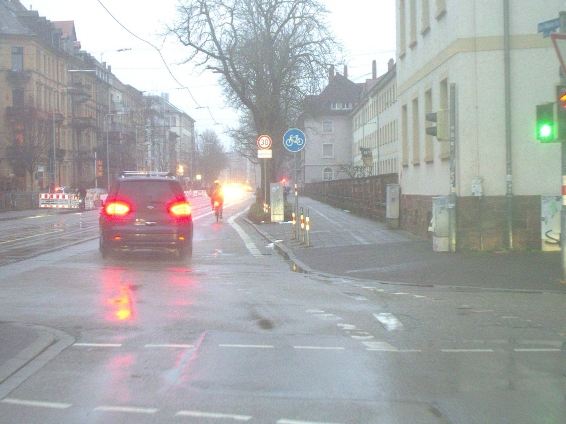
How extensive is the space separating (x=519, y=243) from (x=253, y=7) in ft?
102

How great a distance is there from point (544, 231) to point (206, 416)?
15990mm

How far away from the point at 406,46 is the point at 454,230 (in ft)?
40.7

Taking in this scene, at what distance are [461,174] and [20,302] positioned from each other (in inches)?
422

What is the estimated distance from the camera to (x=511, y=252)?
23398mm

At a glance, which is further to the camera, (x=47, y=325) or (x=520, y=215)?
(x=520, y=215)

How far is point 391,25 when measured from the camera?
3141 cm

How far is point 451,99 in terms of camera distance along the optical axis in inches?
1043

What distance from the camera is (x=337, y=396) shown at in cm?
914

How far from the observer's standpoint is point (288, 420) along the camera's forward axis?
27.1 feet

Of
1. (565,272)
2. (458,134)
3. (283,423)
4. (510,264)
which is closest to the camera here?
(283,423)

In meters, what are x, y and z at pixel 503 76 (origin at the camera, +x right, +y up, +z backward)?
(4.21, 2.57, -23.58)

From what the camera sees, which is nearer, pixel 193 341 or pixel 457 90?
pixel 193 341

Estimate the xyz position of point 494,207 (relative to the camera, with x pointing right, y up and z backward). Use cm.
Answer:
(405, 9, -2362)

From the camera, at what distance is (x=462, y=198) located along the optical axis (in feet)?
78.3

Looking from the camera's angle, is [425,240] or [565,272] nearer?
[565,272]

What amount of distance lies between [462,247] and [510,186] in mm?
1495

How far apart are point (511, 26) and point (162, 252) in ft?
26.4

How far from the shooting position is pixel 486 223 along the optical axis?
2370cm

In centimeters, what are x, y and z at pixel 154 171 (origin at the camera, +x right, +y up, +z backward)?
(-267, 84, -2563)

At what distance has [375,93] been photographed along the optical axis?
3179 centimetres

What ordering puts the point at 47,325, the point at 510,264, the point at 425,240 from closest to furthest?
the point at 47,325, the point at 510,264, the point at 425,240

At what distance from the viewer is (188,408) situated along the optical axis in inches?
343
